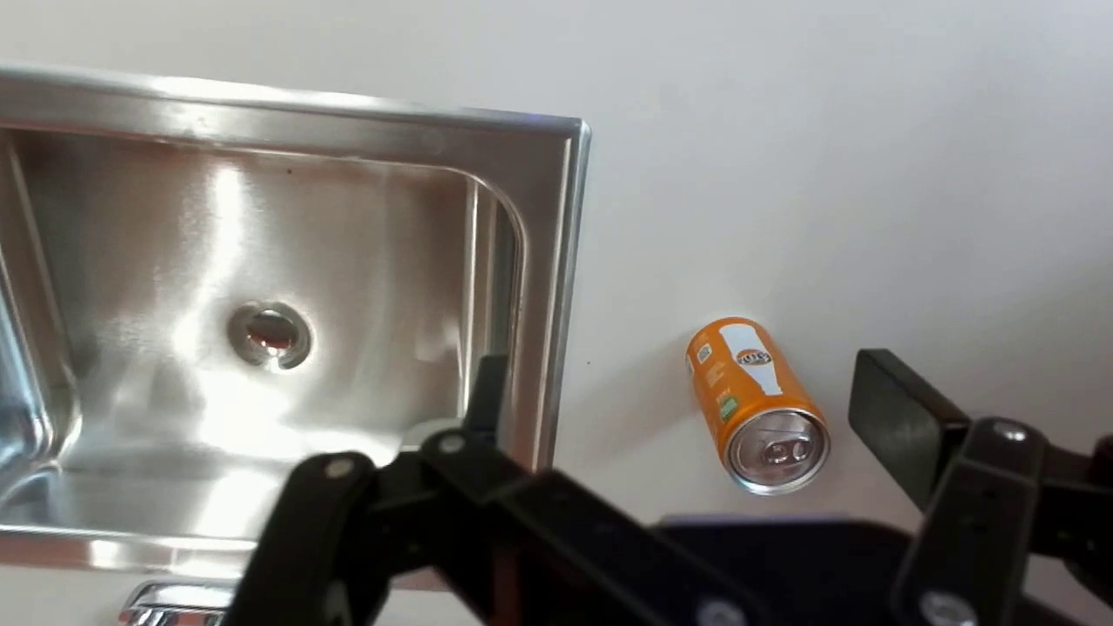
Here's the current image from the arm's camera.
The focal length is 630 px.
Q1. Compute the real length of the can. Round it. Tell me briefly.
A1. Somewhere around 11 cm.

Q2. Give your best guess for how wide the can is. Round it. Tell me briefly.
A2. Just about 5 cm.

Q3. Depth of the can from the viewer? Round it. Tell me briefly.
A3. 31 cm from the camera.

